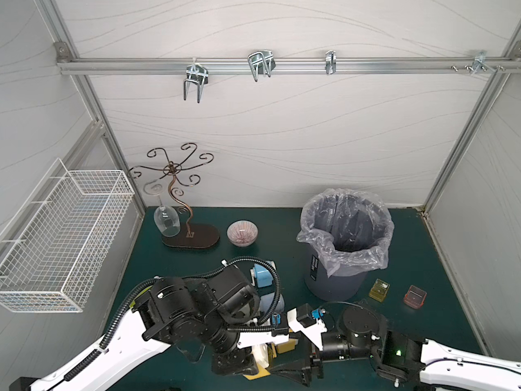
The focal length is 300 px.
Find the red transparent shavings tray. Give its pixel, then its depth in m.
(415, 297), 0.975 m
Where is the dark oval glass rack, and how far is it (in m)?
(205, 236), 1.133 m
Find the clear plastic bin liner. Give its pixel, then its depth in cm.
(347, 230), 97.3 cm
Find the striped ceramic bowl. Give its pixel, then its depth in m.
(242, 233), 1.135 m
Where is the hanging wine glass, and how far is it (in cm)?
(166, 220), 91.4 cm
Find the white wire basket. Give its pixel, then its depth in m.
(50, 256), 0.698 m
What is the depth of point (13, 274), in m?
0.609
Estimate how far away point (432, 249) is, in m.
1.128
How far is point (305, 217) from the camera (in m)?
0.828
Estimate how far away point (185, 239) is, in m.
1.119
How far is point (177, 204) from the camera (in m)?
1.005
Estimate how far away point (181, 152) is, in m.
0.954
